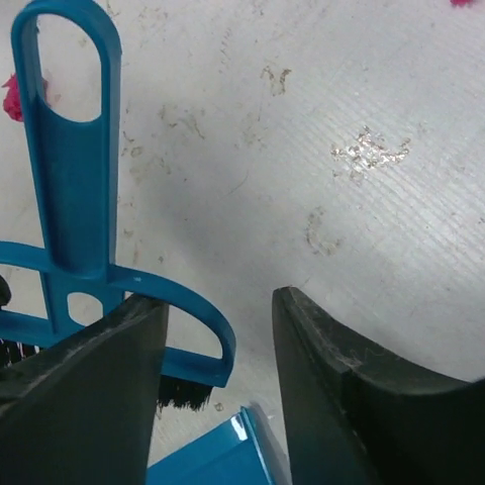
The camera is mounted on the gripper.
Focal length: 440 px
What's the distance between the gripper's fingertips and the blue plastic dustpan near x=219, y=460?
Roughly 136 mm

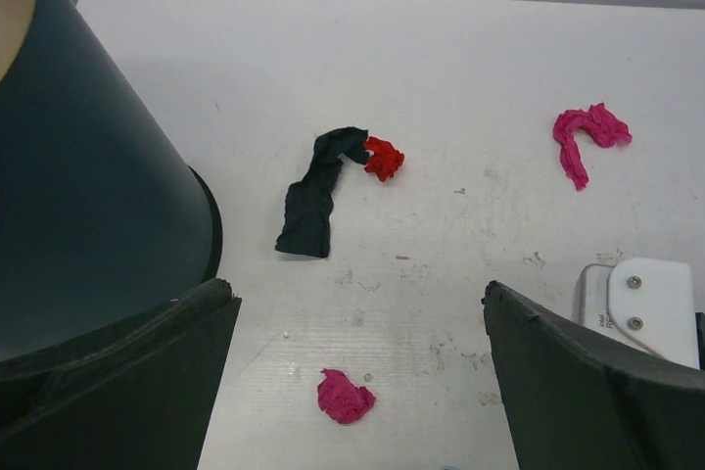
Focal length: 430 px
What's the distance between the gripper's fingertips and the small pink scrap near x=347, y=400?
Roughly 200 mm

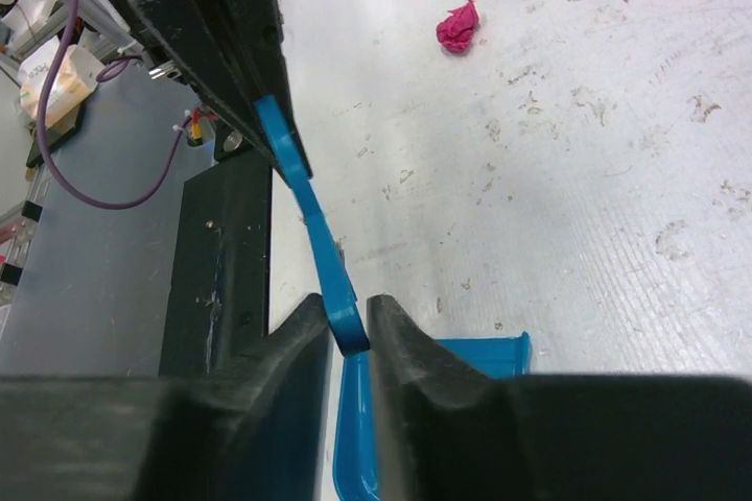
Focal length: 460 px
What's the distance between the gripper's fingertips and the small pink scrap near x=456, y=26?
Roughly 343 mm

